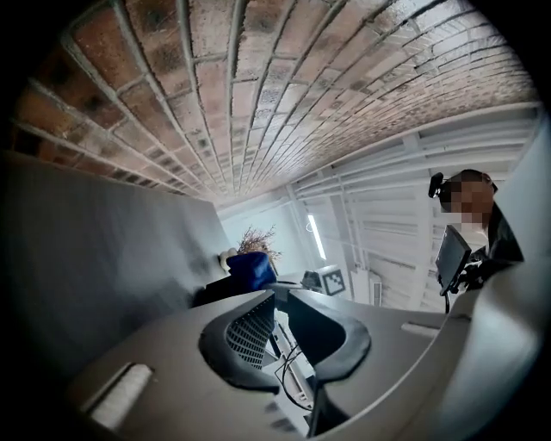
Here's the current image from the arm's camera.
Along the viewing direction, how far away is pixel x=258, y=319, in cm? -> 8.6 cm
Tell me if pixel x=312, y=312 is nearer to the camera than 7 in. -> yes
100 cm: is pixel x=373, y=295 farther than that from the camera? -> yes
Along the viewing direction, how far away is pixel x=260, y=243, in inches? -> 20.8 in
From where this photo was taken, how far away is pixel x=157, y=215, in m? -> 0.196 m
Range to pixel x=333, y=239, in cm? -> 306.9 cm
